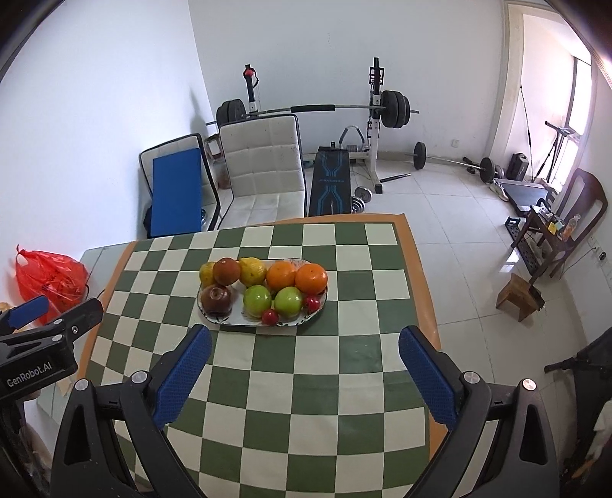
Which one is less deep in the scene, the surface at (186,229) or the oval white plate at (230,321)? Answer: The oval white plate at (230,321) sits closer.
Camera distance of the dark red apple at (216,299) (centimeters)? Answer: It's roughly 42.9 cm from the lens.
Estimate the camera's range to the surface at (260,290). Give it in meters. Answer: Roughly 0.442 m.
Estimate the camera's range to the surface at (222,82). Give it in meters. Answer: Estimated at 1.614 m.
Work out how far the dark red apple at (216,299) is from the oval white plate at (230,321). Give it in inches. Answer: The distance is about 2.1 in.
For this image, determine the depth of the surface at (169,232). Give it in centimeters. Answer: Estimated at 104.8 cm.
